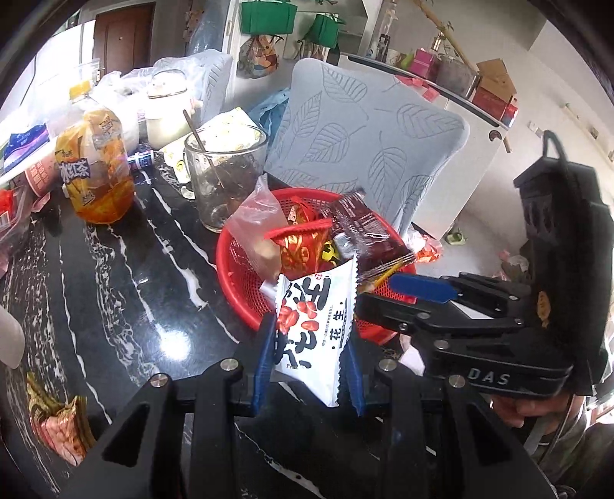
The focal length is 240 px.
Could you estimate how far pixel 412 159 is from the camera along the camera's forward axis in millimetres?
429

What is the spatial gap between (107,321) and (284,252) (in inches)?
7.56

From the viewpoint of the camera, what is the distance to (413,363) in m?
0.178

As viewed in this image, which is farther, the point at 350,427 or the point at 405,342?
the point at 405,342

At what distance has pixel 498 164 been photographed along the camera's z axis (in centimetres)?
154.4

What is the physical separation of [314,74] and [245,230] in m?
0.510

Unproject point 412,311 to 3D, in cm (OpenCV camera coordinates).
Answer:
(6.0, 2.9, 12.0)

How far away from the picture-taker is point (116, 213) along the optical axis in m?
0.232

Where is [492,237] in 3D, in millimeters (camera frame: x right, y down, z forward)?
(1956, -239, 1886)

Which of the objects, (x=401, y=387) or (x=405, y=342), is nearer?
(x=401, y=387)

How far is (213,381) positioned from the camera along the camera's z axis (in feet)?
0.220

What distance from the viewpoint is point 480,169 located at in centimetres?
105.0

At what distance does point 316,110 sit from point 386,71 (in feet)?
3.545

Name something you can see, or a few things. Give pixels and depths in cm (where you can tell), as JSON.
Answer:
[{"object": "black marble table", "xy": [127, 291], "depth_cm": 19.1}, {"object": "red packet", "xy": [302, 245], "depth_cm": 17.8}, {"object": "snack packet", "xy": [57, 418]}, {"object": "clear bag", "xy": [257, 222]}, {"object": "white peanut packet", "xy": [316, 326], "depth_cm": 10.4}, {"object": "red mesh basket", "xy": [234, 276]}]

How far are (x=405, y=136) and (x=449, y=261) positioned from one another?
1.342 m

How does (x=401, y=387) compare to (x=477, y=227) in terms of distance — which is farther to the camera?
(x=477, y=227)

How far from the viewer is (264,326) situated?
10.3cm

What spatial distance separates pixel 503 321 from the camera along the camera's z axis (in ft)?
0.293
